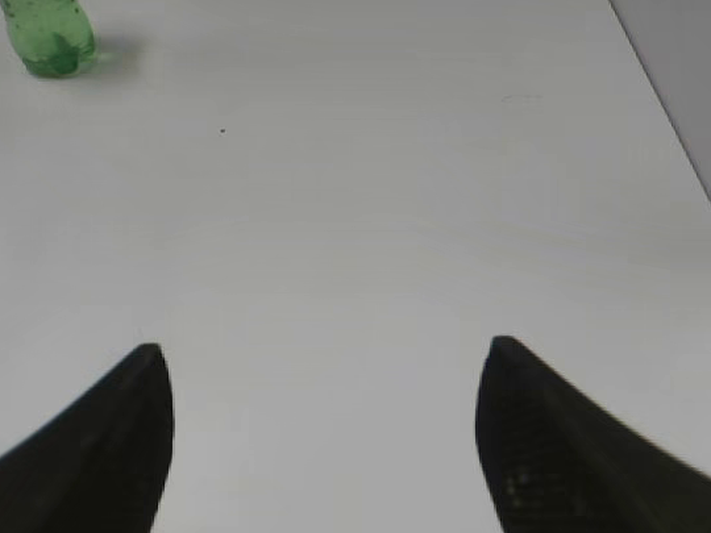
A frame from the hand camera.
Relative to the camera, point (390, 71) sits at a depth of 20.5 in.
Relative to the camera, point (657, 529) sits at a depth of 2.6 in.
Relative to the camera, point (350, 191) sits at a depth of 17.5 in.
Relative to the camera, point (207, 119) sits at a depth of 19.0 in.
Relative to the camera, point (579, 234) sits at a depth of 17.0 in.
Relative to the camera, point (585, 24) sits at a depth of 22.4 in.
